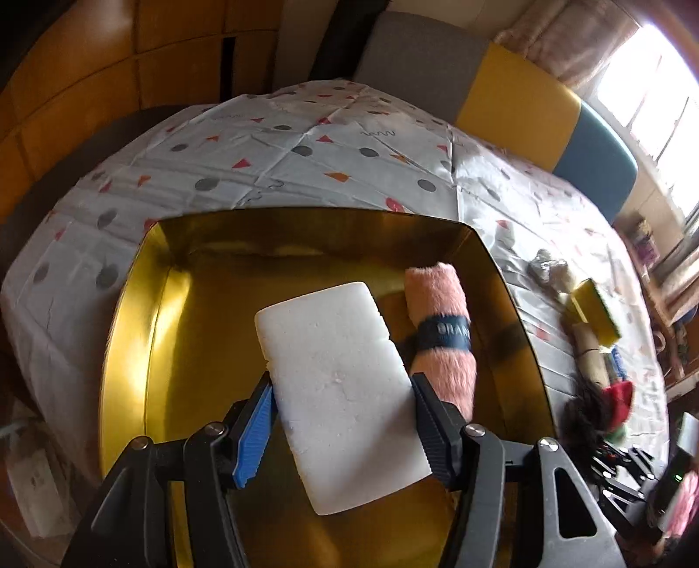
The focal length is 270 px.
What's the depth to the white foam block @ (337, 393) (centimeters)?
About 10.6 cm
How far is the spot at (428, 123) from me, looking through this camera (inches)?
About 19.0 in
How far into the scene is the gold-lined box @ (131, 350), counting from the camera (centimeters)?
About 13.4 cm
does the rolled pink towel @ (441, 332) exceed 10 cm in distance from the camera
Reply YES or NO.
YES
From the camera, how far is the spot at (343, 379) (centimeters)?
About 10.9 cm
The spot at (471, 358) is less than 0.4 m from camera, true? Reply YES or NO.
YES
